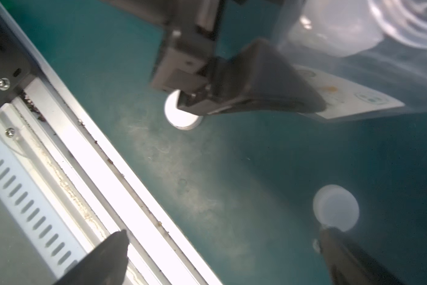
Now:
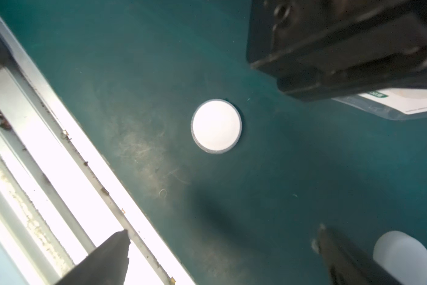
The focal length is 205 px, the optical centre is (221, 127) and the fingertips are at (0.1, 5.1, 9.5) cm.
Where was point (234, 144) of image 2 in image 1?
[198, 122]
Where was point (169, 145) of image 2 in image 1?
[151, 125]
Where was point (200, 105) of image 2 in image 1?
[169, 94]
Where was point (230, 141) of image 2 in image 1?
[194, 120]
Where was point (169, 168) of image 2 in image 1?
[152, 141]
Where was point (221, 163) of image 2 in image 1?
[191, 136]
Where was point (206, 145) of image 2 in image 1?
[176, 124]
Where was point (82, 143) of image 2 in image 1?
[92, 127]
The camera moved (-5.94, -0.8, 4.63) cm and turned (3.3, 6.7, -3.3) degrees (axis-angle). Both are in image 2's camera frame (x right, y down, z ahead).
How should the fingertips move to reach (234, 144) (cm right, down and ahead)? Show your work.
Match in image 1: (198, 122)
Lens distortion: small
Corrected for the turn = (198, 122) rotated by (-3.3, -6.7, 3.3) degrees = (173, 132)
Shift in x = 173 − 234 = -61 px
Pixels from centre = 173 − 221 = -48 px
Depth = (focal length × move right − pixels from centre × move ahead) ÷ shift = (205 × (-5.94) − (-48) × 4.63) ÷ (-61) = (-1217.7 − (-222.24)) ÷ (-61) = -995.46 ÷ (-61) = 16.3 cm
Right of the camera = (x − centre x) × depth ÷ focal length = (234 − 221) × 16.3 ÷ 205 = 1.0 cm
Down from the camera = (y − centre y) × depth ÷ focal length = (144 − 127) × 16.3 ÷ 205 = 1.4 cm
From the fingertips = (right, down, depth) − fingertips = (1.0, 1.4, 16.3) − (0.1, 5.1, 9.5) = (0.9, -3.7, 6.8) cm
Would closing now pinch that exact spot? no
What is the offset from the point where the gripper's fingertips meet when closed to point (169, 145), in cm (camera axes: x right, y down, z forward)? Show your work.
Match in image 1: (151, 125)
Lens distortion: small
Corrected for the turn = (151, 125) rotated by (-3.3, -6.7, 3.3) degrees = (123, 132)
Shift in x = 123 − 169 = -46 px
Pixels from centre = 123 − 221 = -98 px
Depth = (focal length × move right − pixels from centre × move ahead) ÷ shift = (205 × (-5.94) − (-98) × 4.63) ÷ (-46) = (-1217.7 − (-453.74)) ÷ (-46) = -763.96 ÷ (-46) = 16.6 cm
Right of the camera = (x − centre x) × depth ÷ focal length = (169 − 221) × 16.6 ÷ 205 = -4.2 cm
Down from the camera = (y − centre y) × depth ÷ focal length = (145 − 127) × 16.6 ÷ 205 = 1.5 cm
From the fingertips = (right, down, depth) − fingertips = (-4.2, 1.5, 16.6) − (0.1, 5.1, 9.5) = (-4.3, -3.6, 7.1) cm
Would closing now pinch that exact spot? no
